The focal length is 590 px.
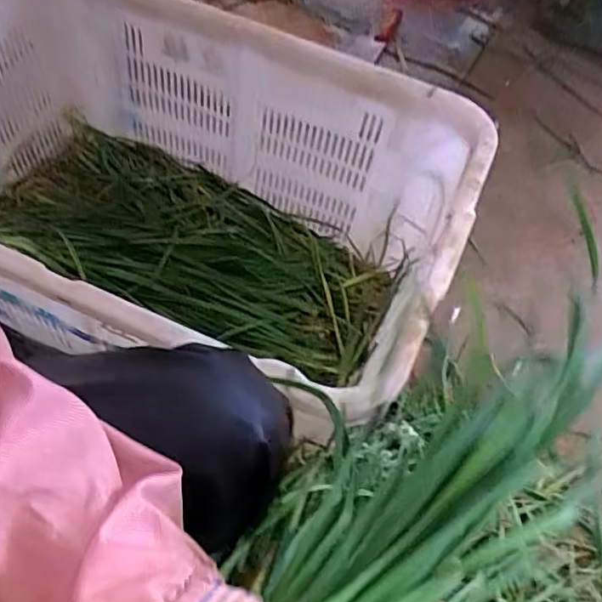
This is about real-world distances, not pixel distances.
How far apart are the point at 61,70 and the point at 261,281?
0.456 meters

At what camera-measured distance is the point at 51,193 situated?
903 mm

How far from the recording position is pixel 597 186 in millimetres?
1316

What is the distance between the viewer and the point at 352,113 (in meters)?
0.860

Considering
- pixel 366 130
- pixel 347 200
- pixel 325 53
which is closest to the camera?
pixel 325 53

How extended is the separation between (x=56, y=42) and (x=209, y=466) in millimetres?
764

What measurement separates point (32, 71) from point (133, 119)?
6.32 inches

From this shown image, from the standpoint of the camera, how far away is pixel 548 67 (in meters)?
1.524

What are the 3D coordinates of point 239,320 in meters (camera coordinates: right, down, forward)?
(-0.086, 0.028, 0.808)

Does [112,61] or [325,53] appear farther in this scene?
[112,61]

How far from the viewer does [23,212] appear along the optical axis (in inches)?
34.08

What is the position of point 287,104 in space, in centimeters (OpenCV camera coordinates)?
(-2.2, -26.9, 86.6)

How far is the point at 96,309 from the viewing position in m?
0.547

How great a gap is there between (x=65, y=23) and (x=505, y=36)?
1.111 m

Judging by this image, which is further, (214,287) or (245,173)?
(245,173)

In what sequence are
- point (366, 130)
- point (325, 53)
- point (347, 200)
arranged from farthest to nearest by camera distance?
point (347, 200) > point (366, 130) > point (325, 53)

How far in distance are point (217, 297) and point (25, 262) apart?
297mm

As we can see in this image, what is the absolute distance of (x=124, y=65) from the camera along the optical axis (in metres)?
0.883

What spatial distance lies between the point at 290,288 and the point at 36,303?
1.201ft

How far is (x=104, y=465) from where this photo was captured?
333 mm

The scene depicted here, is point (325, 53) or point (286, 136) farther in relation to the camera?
point (286, 136)

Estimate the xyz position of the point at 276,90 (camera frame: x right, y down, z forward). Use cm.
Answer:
(-3.7, -28.0, 84.4)

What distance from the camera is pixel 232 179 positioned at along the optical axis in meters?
1.000
